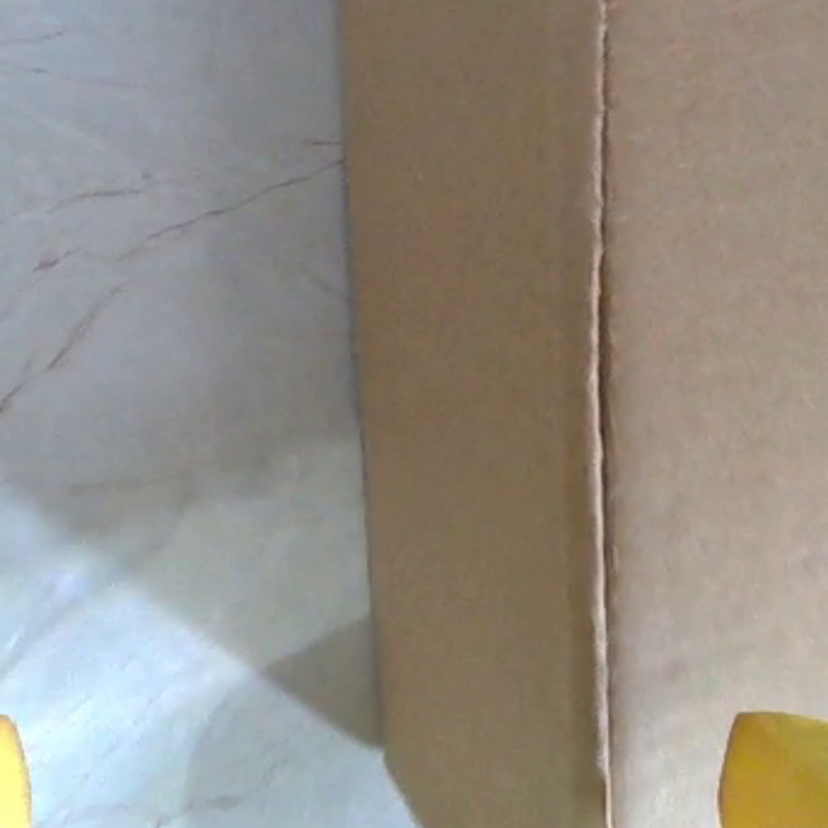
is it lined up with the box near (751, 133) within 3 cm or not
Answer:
No
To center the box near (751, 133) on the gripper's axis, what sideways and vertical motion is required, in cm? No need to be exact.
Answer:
Right 4 cm, up 5 cm
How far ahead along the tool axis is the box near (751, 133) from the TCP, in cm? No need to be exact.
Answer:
3 cm
